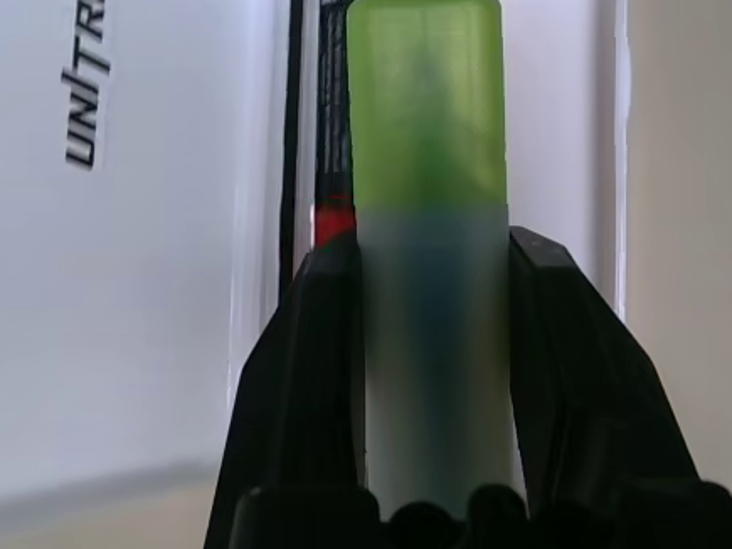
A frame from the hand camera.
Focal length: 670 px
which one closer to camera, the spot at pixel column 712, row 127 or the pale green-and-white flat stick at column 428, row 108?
The pale green-and-white flat stick at column 428, row 108, I think.
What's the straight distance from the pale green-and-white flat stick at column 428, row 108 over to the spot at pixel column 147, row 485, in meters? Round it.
Straight line: 0.11 m.
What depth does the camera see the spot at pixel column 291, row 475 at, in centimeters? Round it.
Approximately 7 cm.
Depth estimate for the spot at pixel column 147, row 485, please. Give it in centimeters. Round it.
Estimated at 16 cm.
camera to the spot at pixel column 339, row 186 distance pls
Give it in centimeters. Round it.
The camera is 17 cm from the spot at pixel column 339, row 186.
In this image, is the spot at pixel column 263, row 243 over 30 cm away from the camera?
No
